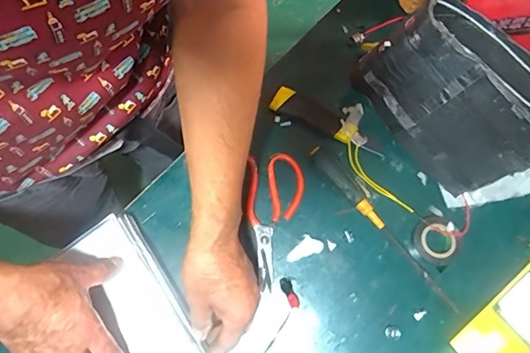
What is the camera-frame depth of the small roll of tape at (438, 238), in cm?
55.7
